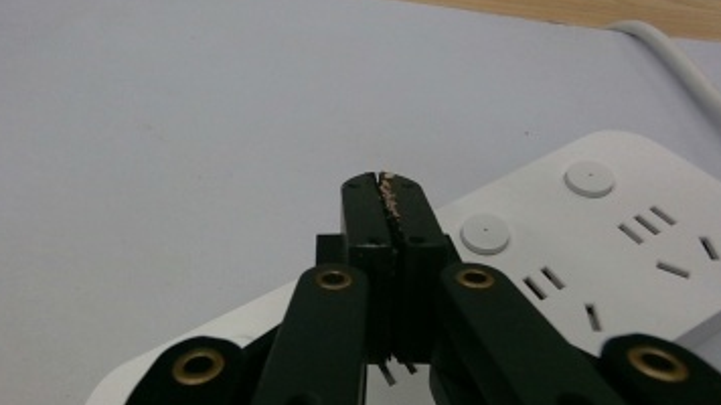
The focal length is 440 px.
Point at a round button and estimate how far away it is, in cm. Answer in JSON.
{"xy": [485, 235], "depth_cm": 14.2}
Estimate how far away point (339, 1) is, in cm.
35.0
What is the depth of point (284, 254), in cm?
18.9
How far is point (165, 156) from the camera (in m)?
0.25
